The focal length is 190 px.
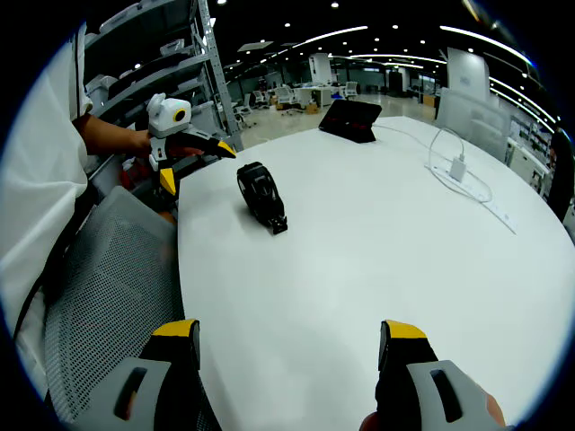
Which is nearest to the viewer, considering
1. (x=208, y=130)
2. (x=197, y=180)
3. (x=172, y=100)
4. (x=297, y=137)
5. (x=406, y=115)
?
(x=172, y=100)

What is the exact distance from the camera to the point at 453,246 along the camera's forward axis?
0.21 meters

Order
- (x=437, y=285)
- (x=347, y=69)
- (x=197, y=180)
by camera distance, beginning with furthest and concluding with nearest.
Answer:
(x=347, y=69)
(x=197, y=180)
(x=437, y=285)

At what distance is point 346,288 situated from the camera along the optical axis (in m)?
0.20

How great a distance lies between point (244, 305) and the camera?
0.671 feet

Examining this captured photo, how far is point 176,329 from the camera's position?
0.281 feet

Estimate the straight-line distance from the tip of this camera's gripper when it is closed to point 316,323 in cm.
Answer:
7.0

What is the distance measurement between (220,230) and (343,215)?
204 mm

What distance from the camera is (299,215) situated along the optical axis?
0.30 m

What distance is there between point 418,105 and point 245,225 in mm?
6078

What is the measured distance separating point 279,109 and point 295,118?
2.799 feet

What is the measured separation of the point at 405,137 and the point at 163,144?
0.72m

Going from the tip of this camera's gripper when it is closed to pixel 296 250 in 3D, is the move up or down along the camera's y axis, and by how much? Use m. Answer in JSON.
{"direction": "up", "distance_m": 0.031}

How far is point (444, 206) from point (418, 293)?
8.03 inches

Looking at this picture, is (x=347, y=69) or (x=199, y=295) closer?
(x=199, y=295)

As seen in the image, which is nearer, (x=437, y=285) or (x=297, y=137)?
(x=437, y=285)

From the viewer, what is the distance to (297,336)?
172 millimetres

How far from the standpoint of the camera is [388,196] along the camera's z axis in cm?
31.1

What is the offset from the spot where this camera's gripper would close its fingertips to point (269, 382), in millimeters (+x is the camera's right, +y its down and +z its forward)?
(-23, 87, 12)

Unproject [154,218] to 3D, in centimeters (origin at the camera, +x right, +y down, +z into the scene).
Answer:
(-26.8, -1.8, 31.1)

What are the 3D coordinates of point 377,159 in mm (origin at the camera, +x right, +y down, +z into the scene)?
(222, -172, 420)

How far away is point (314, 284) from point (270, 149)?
0.46m

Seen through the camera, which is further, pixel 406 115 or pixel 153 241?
pixel 406 115

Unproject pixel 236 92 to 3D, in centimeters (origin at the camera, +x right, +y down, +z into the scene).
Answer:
(-147.6, -379.9, 418.2)

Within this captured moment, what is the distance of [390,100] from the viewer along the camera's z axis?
395.6cm

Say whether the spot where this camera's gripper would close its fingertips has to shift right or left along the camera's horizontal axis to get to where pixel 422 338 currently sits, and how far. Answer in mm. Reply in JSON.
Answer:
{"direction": "right", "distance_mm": 67}

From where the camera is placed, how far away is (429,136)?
0.55m
